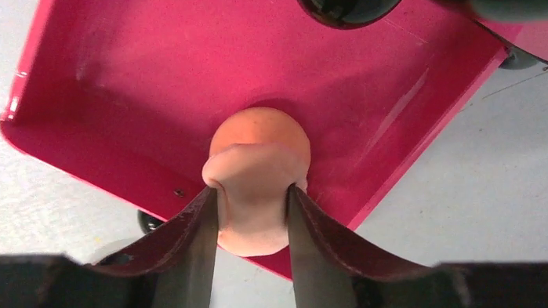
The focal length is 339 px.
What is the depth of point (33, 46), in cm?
13.5
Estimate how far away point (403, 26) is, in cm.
16.6
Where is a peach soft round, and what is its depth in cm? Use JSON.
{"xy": [253, 188], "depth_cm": 14.3}
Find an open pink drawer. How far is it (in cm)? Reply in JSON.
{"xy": [157, 82], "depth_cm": 17.4}
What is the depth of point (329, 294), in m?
0.065
